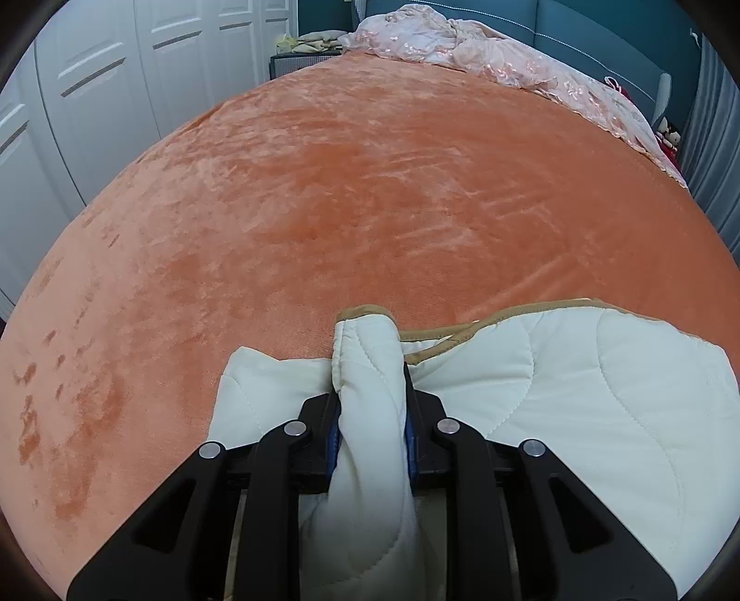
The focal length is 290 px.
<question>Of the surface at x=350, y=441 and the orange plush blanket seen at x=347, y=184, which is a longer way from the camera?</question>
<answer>The orange plush blanket seen at x=347, y=184.</answer>
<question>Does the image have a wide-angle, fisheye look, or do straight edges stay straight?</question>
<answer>It has a wide-angle, fisheye look, with dark curved corners and bowed edges.</answer>
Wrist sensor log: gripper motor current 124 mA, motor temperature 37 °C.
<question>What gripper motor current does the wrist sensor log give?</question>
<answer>The gripper motor current is 124 mA.</answer>
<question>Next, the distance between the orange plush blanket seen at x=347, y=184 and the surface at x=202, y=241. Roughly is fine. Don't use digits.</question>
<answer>Twelve centimetres.</answer>
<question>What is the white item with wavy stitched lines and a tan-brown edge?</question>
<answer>It is a piece of quilted padded fabric with tan-brown trim.</answer>
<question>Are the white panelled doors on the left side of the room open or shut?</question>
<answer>The white panelled doors are shut.</answer>
